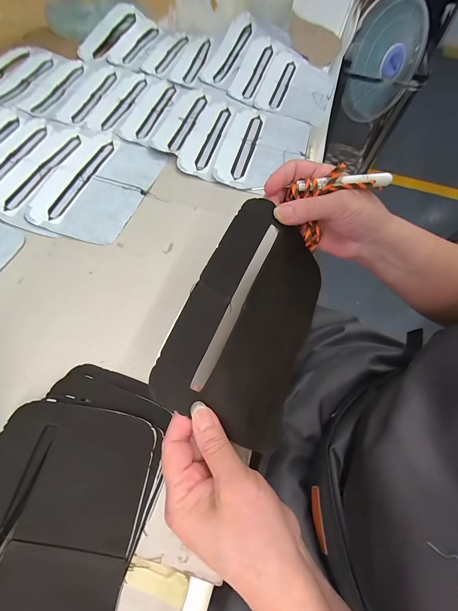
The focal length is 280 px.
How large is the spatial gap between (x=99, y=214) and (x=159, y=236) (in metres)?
0.089

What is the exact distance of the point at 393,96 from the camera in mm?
1386

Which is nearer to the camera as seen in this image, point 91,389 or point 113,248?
point 91,389

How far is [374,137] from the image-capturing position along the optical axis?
1.721 m

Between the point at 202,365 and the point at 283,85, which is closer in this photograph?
the point at 202,365

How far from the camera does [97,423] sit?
25.5 centimetres

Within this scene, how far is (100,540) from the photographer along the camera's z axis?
215 mm

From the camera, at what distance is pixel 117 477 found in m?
0.236

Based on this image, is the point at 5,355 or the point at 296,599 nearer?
the point at 296,599

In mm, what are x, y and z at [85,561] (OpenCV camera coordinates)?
(-106, 189, 207)

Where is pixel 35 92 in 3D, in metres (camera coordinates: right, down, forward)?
(-0.355, -0.390, 0.513)

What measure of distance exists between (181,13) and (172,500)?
0.936 meters

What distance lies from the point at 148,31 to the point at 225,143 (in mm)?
455

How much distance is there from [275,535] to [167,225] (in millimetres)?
343

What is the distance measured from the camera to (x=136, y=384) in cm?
27.8

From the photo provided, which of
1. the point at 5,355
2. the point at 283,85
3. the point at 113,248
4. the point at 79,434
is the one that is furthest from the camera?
the point at 283,85

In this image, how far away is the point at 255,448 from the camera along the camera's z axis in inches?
8.59

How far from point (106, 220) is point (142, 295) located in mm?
130

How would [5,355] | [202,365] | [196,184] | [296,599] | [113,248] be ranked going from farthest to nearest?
[196,184] > [113,248] > [5,355] > [202,365] > [296,599]

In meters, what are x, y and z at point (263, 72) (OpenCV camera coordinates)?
(0.069, -0.466, 0.559)

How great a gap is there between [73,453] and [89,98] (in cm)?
58.7

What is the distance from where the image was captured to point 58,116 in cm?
47.3

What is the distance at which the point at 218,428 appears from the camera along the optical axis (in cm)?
20.5
